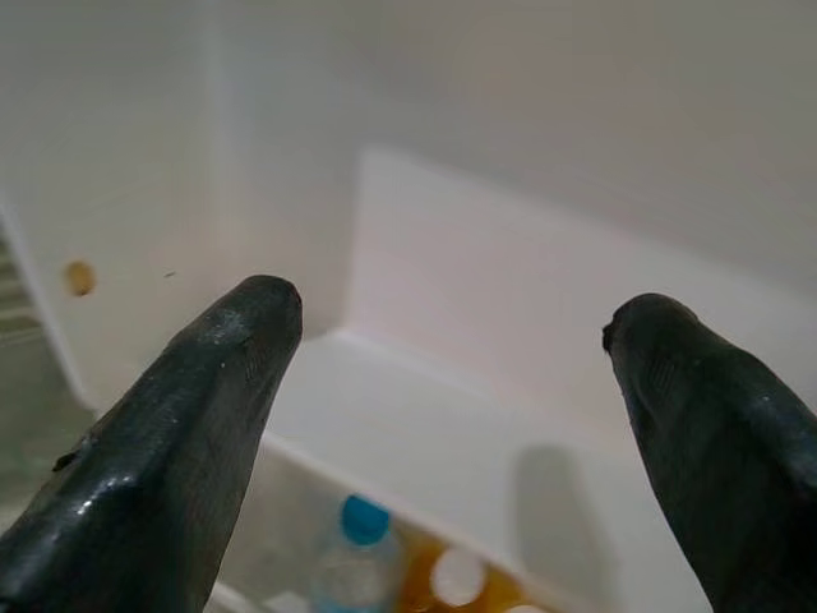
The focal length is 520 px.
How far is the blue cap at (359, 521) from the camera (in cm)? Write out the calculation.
Physical span ≈ 3.4 cm
Edges: (339, 512), (386, 535)
Apparent span = √((386 - 339)² + (535 - 512)²) = 52 px
Depth = focal length × physical span / apparent span = 520 × 3.4 / 52 = 34.0 cm
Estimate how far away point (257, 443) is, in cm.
8.4
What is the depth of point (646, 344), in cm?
8.8
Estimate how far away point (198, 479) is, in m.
0.064
